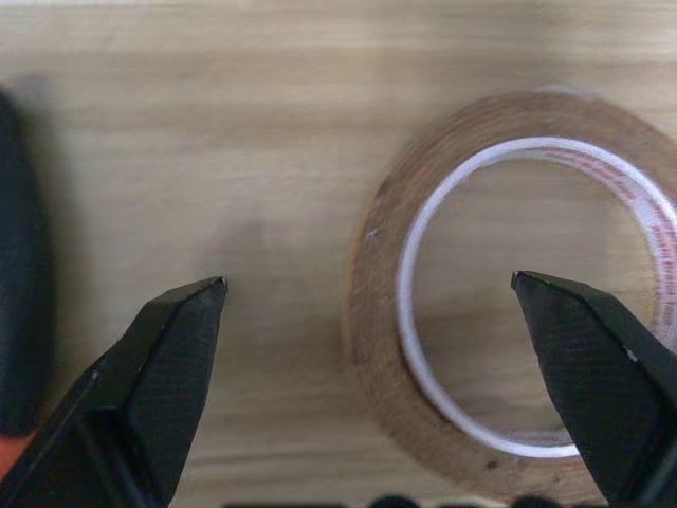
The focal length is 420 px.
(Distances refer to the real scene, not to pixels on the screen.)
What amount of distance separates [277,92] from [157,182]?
42 millimetres

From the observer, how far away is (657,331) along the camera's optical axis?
0.407ft

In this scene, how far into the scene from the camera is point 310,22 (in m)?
0.119

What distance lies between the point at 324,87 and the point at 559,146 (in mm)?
70

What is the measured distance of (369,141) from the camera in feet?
0.384

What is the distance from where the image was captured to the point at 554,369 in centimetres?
8.6

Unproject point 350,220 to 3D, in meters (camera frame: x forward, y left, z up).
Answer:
(0.113, -0.005, 0.009)

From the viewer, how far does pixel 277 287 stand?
0.111m

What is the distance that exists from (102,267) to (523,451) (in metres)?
0.118

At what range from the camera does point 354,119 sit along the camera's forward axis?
0.387 feet

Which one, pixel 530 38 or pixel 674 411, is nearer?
pixel 674 411

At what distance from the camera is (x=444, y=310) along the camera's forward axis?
111 mm

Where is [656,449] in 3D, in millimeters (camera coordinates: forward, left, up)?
(61, -48, -29)

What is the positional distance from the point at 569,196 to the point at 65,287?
14.3 cm

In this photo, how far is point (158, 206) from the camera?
0.112 metres

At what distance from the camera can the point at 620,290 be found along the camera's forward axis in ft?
0.409

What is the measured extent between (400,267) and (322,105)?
0.051 meters

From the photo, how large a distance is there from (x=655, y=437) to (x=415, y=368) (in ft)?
0.167

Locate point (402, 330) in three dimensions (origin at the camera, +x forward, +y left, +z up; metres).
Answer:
(0.106, -0.018, -0.020)

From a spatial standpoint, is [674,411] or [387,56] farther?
[387,56]
